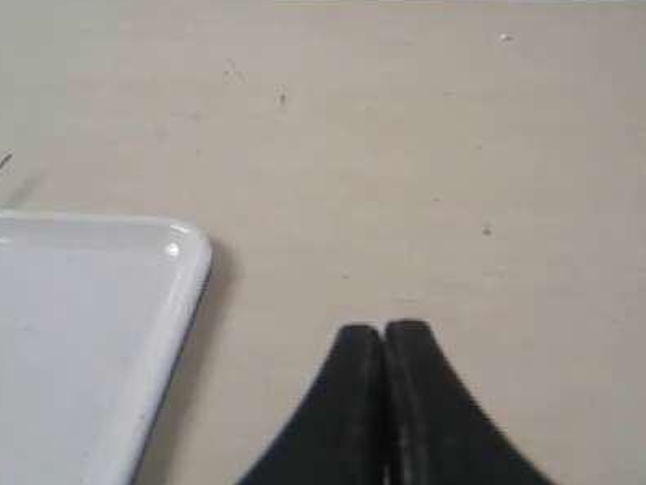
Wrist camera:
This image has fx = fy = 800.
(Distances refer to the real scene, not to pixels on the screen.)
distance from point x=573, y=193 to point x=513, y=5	0.255 metres
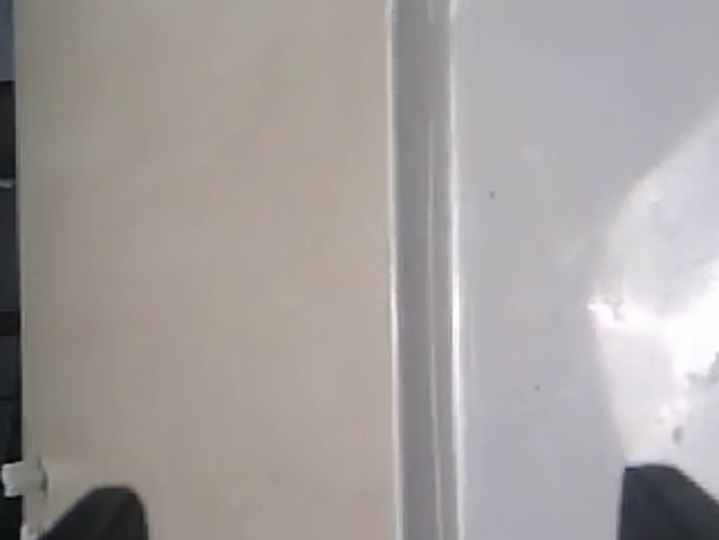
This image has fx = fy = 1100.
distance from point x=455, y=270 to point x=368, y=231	0.053 metres
